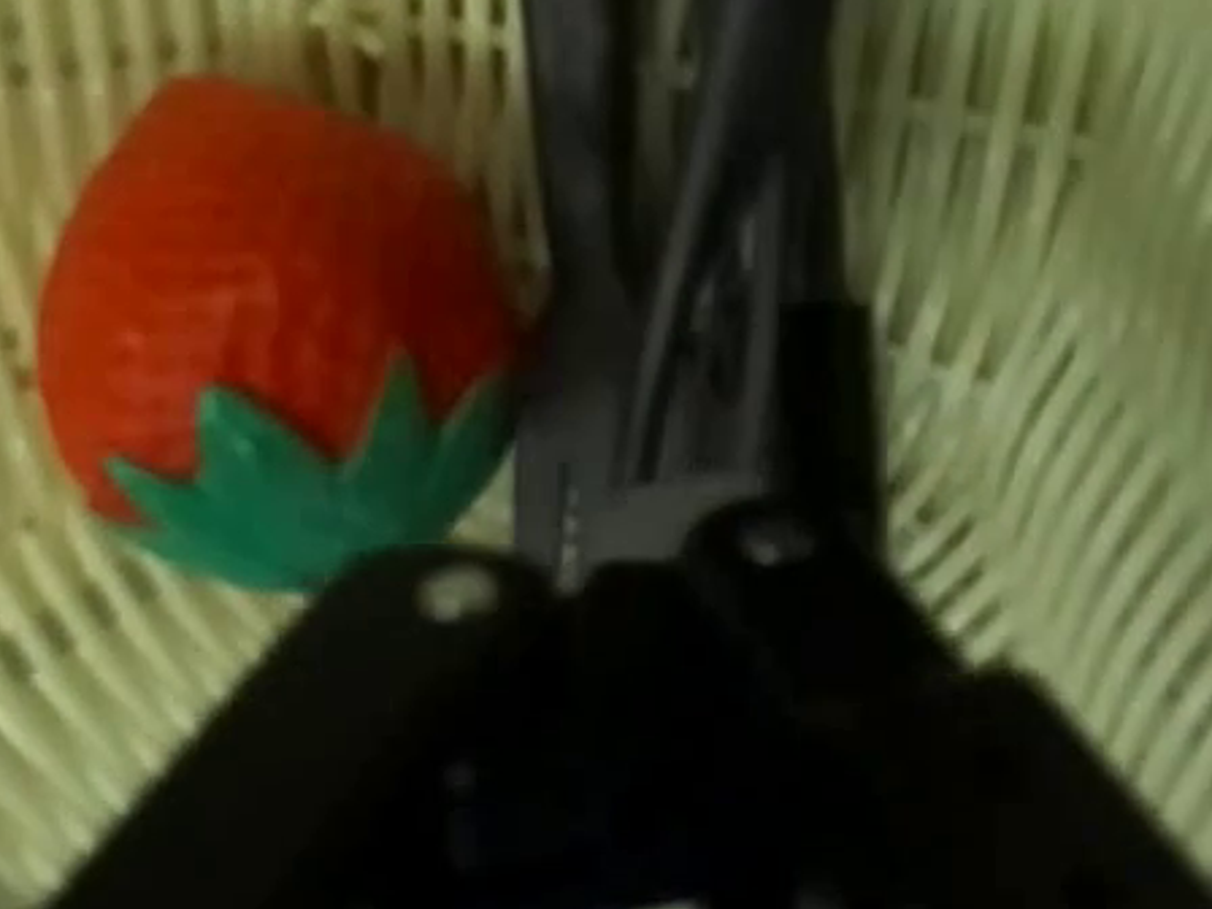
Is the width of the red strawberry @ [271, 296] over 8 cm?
No
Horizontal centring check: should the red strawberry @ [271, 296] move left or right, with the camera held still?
Right
